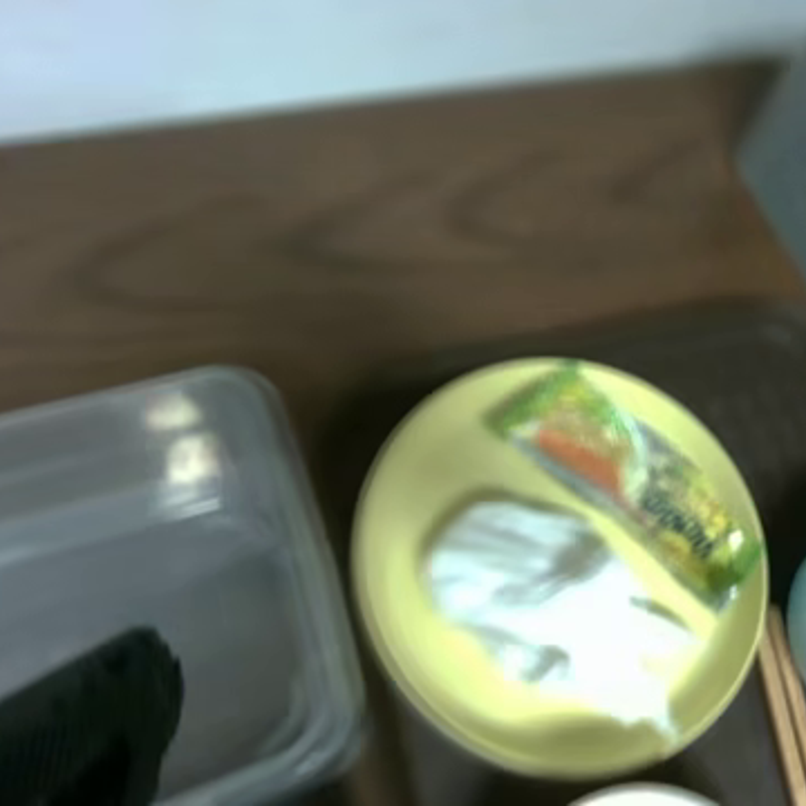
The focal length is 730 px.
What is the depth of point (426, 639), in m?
0.312
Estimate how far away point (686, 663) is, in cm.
32.9
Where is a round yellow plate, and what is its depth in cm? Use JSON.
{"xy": [446, 462], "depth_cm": 34.9}
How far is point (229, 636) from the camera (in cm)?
30.2
